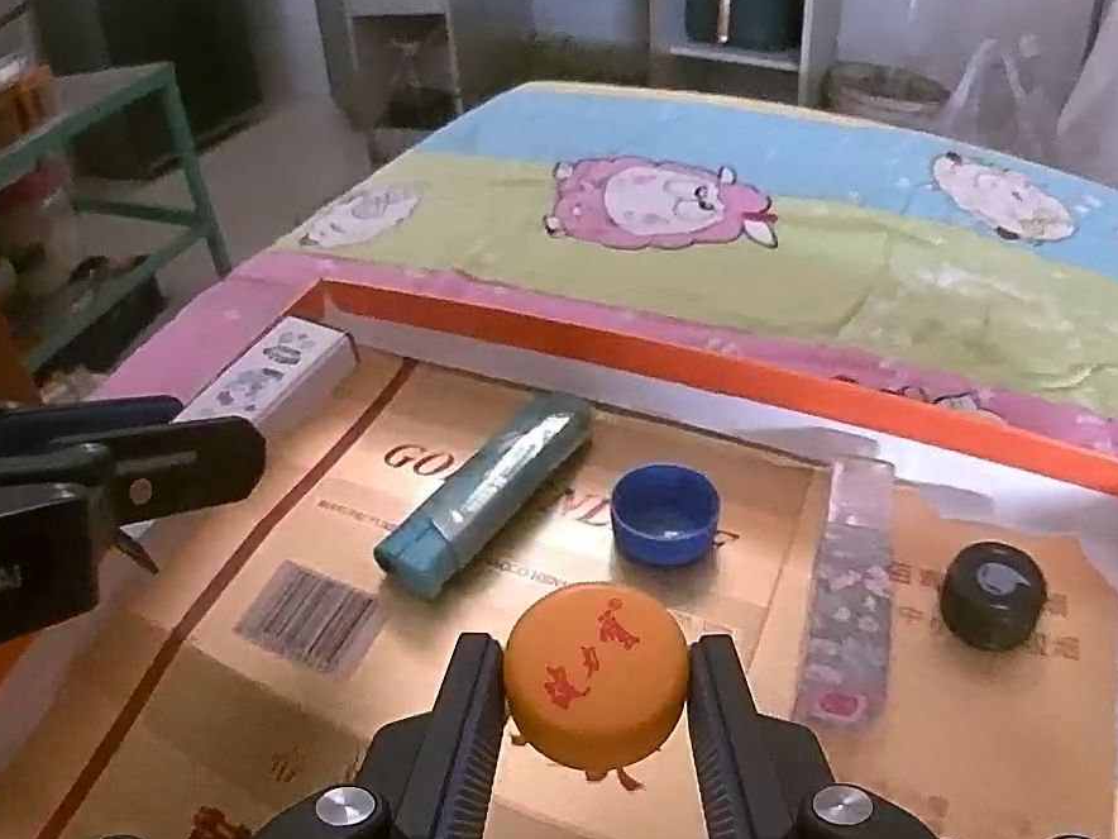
After a 90-degree clockwise rotation of the image, is the black cap at (992, 595) positioned above or below the orange cap at (598, 658)? Answer: Below
If the blue cap at (662, 509) is handed over to where the black cap at (992, 595) sits, which way does it travel in the image, right or left? Answer: Right
If pixels are streamed from the bottom row upward, does the blue cap at (662, 509) arrive after the orange cap at (598, 658)? Answer: Yes
